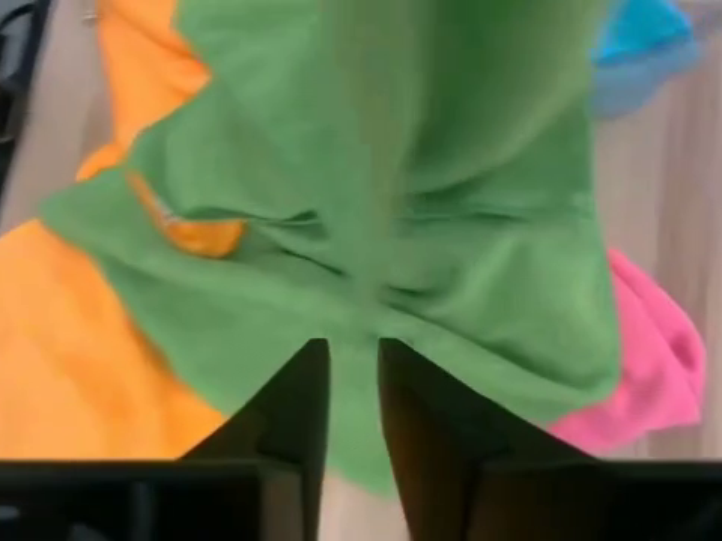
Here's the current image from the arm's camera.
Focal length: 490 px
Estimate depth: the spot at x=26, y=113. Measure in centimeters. 35.2 centimeters
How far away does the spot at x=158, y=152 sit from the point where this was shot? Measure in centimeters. 27.9 centimeters
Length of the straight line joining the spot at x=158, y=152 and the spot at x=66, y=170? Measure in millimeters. 115 millimeters
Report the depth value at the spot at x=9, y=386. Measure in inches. 12.1 inches
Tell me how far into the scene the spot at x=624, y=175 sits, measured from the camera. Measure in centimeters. 30.6 centimeters
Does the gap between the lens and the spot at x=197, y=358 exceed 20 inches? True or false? false
